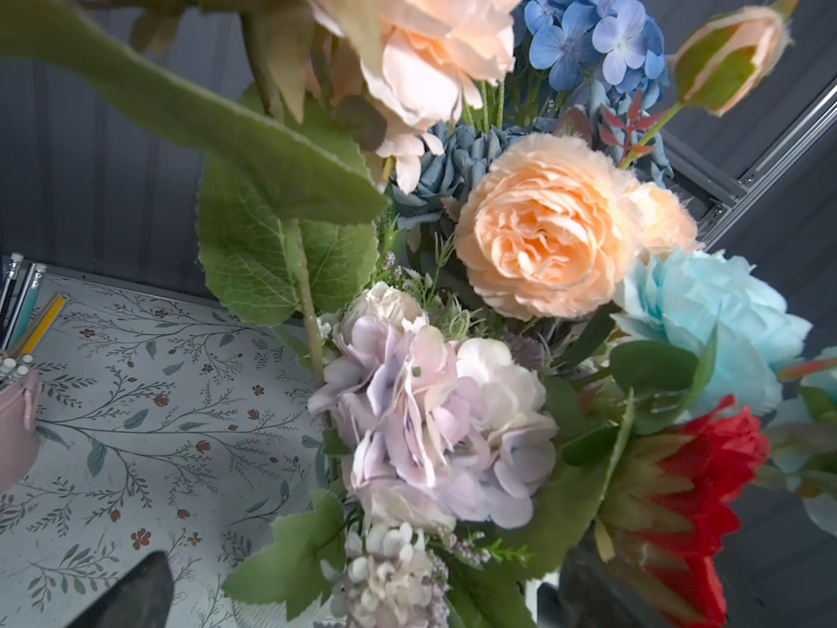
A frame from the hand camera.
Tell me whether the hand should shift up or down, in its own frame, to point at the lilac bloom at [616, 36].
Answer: Up.
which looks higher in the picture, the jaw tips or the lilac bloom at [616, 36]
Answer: The lilac bloom at [616, 36].
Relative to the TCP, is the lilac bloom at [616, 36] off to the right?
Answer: Yep.
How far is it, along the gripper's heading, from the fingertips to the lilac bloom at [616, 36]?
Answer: 0.246 m.
